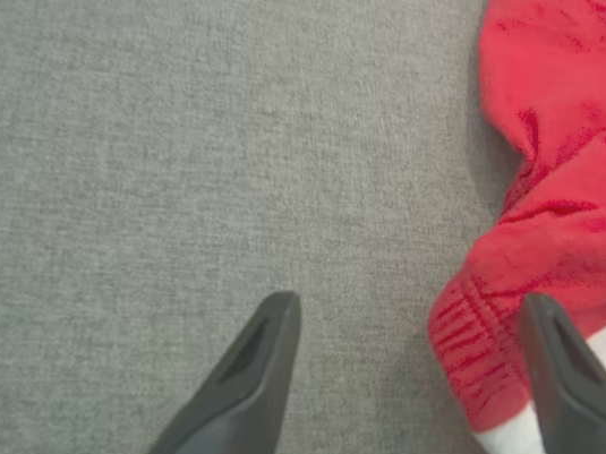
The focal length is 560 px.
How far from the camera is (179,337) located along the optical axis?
138 millimetres

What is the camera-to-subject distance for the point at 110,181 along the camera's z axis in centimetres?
15.7

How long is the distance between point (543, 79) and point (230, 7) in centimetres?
11.4

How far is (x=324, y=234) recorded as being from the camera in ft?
0.524

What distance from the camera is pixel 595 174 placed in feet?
0.465

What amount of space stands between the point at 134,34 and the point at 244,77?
0.119 ft

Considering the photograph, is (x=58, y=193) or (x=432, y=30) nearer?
(x=58, y=193)

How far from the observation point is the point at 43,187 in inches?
6.02

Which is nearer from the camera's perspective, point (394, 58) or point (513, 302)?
point (513, 302)

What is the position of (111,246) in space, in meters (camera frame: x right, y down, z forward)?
(-0.047, 0.005, 0.147)

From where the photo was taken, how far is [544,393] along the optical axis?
0.262ft

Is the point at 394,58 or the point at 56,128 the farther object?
the point at 394,58

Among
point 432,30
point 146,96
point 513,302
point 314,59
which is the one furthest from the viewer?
point 432,30

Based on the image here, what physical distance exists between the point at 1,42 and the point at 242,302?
107 mm

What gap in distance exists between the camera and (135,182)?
0.519ft

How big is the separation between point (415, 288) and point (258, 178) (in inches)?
2.19

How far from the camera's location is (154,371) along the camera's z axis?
0.133 metres

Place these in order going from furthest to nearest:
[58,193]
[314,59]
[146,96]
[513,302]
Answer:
[314,59]
[146,96]
[58,193]
[513,302]

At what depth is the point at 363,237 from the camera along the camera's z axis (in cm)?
16.2

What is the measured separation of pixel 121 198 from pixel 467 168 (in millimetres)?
108

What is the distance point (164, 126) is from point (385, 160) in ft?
0.220

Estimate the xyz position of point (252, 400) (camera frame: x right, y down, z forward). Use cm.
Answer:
(-0.7, 2.5, 8.0)

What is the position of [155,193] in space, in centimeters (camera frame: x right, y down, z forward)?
(-3.9, -0.9, 15.7)
